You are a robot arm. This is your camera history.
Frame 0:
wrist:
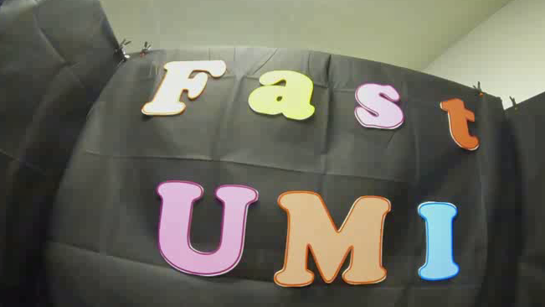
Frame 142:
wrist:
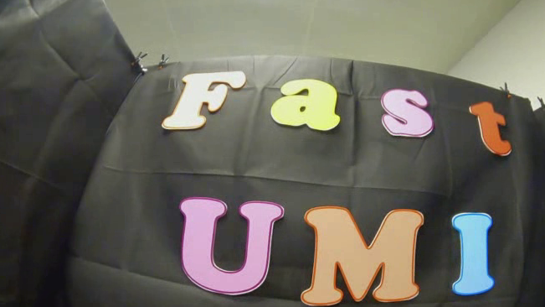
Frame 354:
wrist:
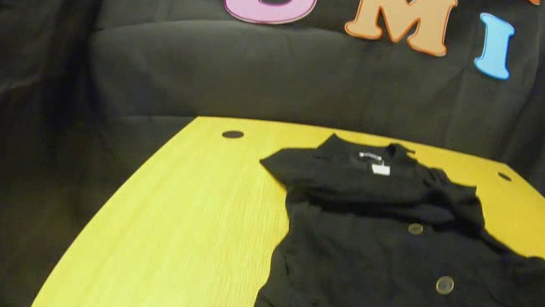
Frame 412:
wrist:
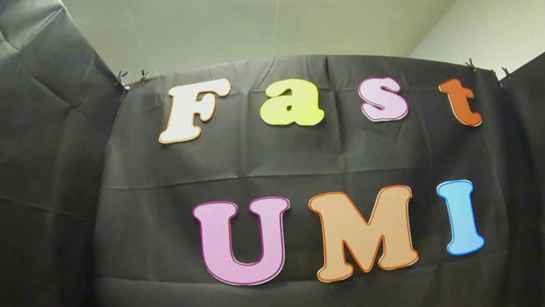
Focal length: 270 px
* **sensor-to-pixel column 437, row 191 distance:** 29.5 in
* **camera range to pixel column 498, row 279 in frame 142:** 19.5 in
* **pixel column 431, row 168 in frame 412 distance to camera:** 31.1 in
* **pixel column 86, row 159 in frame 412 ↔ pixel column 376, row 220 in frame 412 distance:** 39.2 in
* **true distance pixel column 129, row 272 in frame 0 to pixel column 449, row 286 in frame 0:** 38.9 in
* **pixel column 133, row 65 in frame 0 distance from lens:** 39.7 in
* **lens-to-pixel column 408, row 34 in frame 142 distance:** 72.5 in
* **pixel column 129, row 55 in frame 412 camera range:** 80.3 in
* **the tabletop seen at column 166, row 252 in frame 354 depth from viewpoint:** 10.5 in
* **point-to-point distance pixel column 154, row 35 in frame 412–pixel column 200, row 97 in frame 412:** 57.7 in
